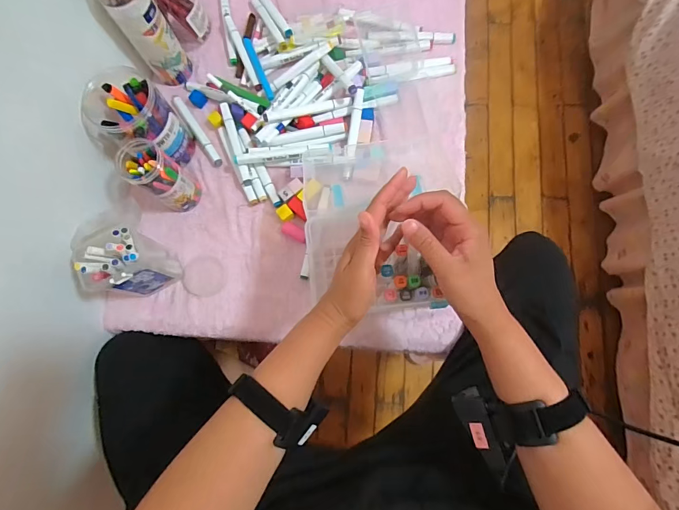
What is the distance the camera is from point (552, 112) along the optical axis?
45.24 inches

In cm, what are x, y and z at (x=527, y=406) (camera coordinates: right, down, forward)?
(16.2, 13.0, 32.3)

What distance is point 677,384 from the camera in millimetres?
716

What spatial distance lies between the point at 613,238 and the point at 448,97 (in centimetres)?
63.8

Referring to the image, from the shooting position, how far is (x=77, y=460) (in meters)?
0.54

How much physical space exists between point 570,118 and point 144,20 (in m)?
1.15

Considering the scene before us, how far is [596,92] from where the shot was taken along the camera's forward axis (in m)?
1.11

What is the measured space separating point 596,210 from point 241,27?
100.9 cm

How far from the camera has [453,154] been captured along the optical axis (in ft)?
1.93

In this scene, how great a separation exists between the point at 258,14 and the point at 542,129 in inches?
35.19

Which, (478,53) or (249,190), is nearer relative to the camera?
(249,190)

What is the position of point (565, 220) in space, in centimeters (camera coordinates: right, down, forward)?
(64.1, -9.7, 106.1)

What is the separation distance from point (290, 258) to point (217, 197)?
163 mm

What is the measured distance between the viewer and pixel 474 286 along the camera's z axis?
0.33 metres

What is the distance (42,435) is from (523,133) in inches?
51.15

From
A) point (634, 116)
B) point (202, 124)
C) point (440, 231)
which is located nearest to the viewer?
point (440, 231)

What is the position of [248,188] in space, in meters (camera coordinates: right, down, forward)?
(-0.145, -0.106, 0.597)

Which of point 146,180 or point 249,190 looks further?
point 249,190

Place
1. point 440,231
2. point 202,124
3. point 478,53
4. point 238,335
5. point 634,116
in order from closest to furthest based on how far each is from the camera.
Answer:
point 440,231 < point 238,335 < point 202,124 < point 634,116 < point 478,53

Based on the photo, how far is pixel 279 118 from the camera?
1.969 feet

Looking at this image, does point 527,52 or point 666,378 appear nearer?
point 666,378

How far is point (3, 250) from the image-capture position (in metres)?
0.44

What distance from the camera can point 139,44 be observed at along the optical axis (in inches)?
22.87
